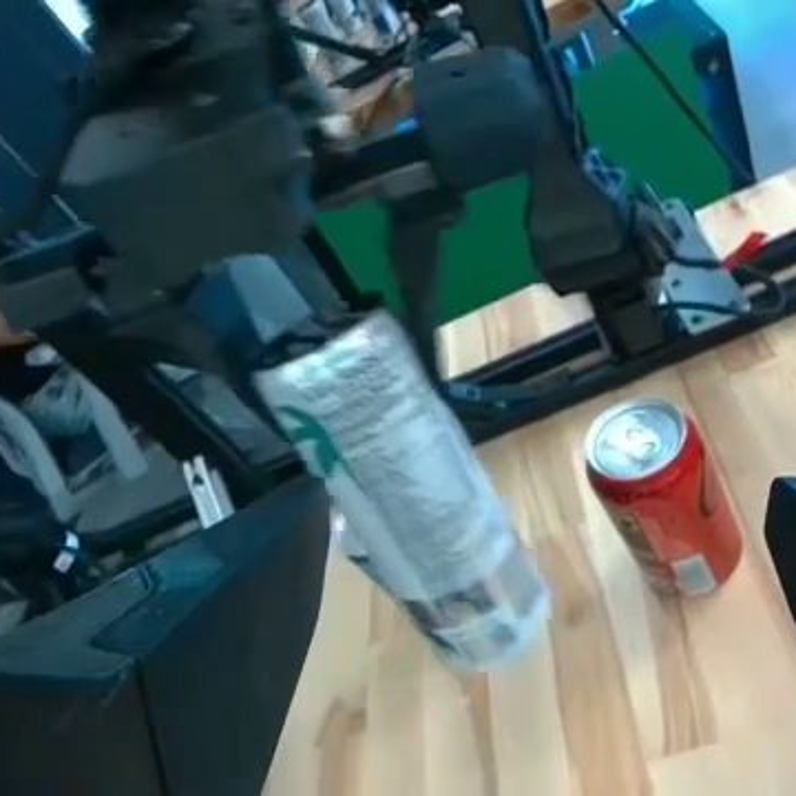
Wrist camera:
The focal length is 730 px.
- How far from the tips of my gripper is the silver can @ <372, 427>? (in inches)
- Approximately 6 in.
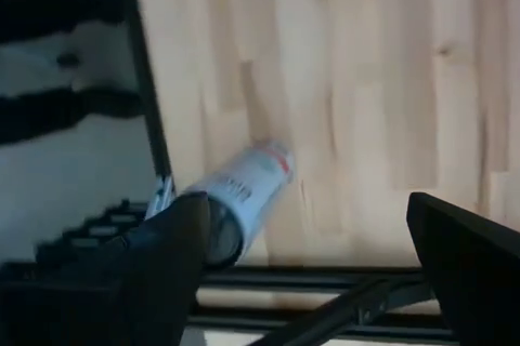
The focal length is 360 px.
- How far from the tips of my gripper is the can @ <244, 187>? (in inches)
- Approximately 5 in.
